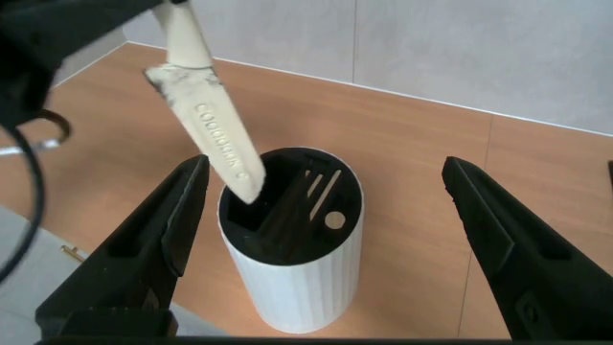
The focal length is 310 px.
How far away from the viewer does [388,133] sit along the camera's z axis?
0.66 m

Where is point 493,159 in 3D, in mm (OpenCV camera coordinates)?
(358, -26, 587)

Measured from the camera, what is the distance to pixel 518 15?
1.608 ft

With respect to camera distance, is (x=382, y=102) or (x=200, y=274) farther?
(x=382, y=102)

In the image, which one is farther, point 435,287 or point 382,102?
point 382,102

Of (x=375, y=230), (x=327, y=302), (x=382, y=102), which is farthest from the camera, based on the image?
(x=382, y=102)

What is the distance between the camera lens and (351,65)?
69.5 centimetres

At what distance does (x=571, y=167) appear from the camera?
55.8cm

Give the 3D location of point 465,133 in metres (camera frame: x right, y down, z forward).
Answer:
(0.317, -0.078, 0.610)

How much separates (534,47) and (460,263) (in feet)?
1.24

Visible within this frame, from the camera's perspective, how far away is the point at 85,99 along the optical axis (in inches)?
35.40

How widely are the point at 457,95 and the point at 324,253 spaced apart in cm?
50.3

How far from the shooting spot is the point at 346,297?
0.39 meters

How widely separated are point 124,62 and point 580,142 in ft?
3.84

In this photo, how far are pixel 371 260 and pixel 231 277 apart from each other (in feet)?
0.70

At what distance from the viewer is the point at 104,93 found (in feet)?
3.00

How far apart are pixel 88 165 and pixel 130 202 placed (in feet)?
0.63

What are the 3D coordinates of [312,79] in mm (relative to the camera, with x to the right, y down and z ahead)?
(20, -233, 771)

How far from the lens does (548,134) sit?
587 mm

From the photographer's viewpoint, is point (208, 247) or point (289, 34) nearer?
point (208, 247)

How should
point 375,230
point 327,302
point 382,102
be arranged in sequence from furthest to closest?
1. point 382,102
2. point 375,230
3. point 327,302

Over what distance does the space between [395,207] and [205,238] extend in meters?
0.33

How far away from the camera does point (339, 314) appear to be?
0.42 meters
